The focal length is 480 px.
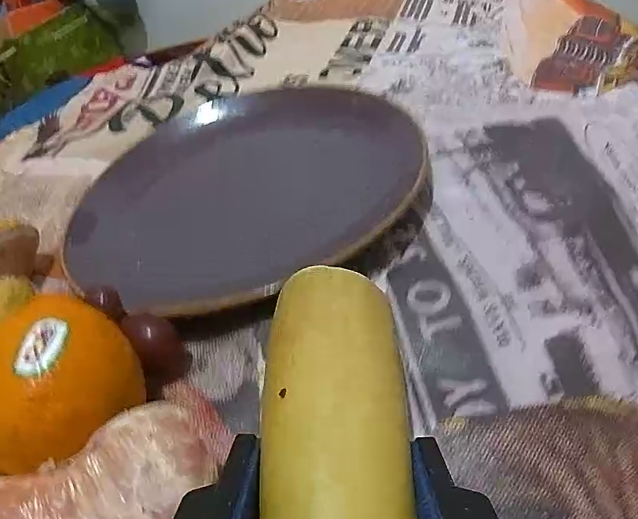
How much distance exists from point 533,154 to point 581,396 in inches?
5.63

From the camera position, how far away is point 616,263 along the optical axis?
0.604ft

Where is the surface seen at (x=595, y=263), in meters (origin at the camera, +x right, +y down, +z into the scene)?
(0.116, -0.002, 0.183)

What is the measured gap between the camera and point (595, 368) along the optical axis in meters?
0.146

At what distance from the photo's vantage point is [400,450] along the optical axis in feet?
0.329

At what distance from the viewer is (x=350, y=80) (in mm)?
420

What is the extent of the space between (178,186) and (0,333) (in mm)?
154

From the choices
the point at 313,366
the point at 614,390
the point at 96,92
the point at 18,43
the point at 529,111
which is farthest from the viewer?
the point at 18,43

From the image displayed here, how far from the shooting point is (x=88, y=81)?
1002 mm

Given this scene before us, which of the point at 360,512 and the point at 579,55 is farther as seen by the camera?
the point at 579,55

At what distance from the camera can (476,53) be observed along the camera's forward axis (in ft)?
1.372

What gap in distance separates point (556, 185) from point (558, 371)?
110 mm

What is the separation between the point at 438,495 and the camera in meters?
0.086

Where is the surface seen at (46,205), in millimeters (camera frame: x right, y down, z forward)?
(-180, -42, 288)

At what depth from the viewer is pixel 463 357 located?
0.504 feet

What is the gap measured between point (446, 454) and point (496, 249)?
0.300 ft

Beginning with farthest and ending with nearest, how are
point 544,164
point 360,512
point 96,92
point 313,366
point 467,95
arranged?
point 96,92, point 467,95, point 544,164, point 313,366, point 360,512

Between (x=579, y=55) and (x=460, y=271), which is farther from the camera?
(x=579, y=55)

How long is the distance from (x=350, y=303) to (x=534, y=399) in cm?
6.8

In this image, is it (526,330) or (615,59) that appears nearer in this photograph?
(526,330)

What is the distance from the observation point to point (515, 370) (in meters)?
0.147

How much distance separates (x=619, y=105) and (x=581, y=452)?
0.277m

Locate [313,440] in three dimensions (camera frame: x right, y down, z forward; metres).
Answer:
(-0.001, 0.038, 0.098)
